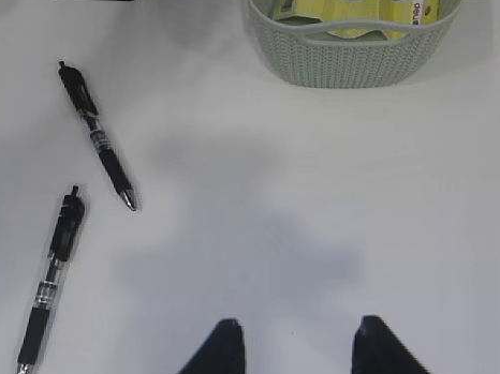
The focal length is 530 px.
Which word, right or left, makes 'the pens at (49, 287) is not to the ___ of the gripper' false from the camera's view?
left

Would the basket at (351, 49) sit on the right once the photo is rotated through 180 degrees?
no

